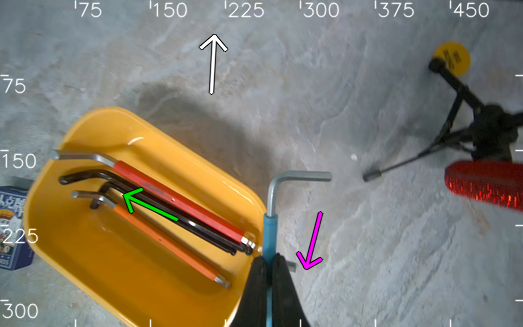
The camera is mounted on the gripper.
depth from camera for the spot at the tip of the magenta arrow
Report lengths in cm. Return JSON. {"value_cm": 23.8}
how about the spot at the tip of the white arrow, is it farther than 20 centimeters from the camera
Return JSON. {"value": true}
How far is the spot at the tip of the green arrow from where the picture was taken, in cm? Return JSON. {"value_cm": 24.6}
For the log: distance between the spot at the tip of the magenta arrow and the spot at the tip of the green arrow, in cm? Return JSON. {"value_cm": 25.6}
